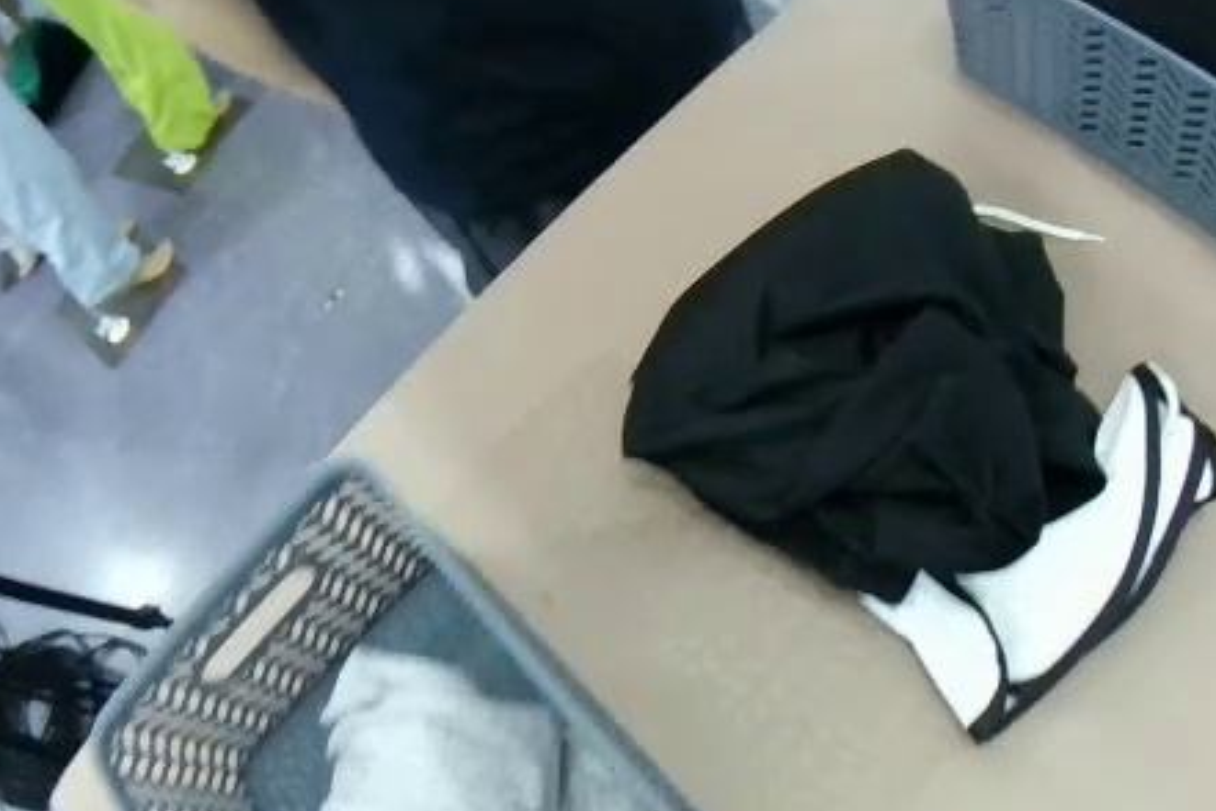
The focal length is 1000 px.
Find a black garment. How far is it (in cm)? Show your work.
Pixel: (858, 387)
Edges: (714, 267), (1082, 501)
Size in the image = sqrt((1082 - 714)^2 + (501 - 267)^2) = 436 px
Physical size: about 22.5 cm
Depth = focal length * physical size / size in the image = 1000 * 22.5 / 436 = 51.6 cm
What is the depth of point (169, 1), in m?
0.511
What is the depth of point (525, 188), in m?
0.731
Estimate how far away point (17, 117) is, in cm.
153.3
